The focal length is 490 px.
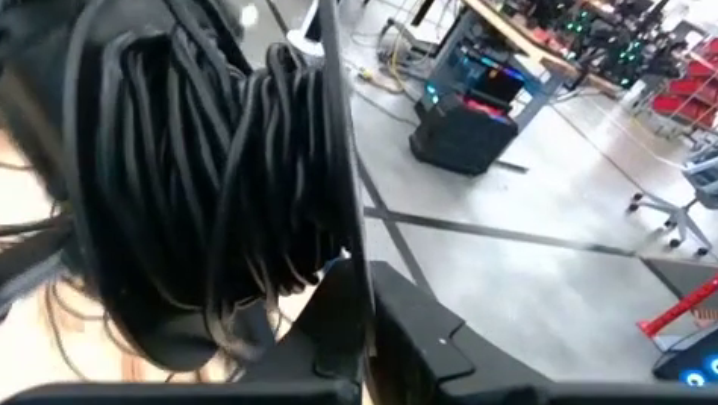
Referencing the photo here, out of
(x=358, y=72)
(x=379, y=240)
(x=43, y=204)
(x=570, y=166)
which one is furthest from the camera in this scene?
(x=570, y=166)

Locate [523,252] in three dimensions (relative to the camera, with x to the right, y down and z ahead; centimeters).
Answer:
(82.7, 25.4, 256.4)

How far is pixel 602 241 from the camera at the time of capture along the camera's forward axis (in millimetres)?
3184

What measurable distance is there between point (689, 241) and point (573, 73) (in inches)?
75.30

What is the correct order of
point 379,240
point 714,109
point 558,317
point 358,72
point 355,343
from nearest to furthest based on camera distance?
1. point 355,343
2. point 379,240
3. point 558,317
4. point 358,72
5. point 714,109

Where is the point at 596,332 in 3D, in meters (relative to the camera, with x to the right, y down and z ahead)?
(1.080, 0.598, 2.335)

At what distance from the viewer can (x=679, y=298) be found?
3097 millimetres

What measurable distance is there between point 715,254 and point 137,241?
180.05 inches

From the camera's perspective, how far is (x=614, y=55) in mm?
3238

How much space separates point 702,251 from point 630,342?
187.0 cm

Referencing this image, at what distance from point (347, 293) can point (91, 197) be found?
0.060 meters

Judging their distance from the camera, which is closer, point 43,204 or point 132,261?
point 132,261

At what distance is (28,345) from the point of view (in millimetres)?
306

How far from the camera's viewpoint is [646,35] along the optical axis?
131.13 inches

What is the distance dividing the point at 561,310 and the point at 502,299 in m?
0.379

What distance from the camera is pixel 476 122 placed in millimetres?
2742

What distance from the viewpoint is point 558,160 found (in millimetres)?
3950

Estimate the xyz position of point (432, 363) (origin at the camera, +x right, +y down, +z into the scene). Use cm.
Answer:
(0.9, 2.1, 6.3)

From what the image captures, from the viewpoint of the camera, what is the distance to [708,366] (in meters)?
2.194

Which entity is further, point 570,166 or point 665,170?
point 665,170

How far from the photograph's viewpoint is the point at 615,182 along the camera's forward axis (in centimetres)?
419.2

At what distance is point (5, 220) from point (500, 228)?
8.215ft
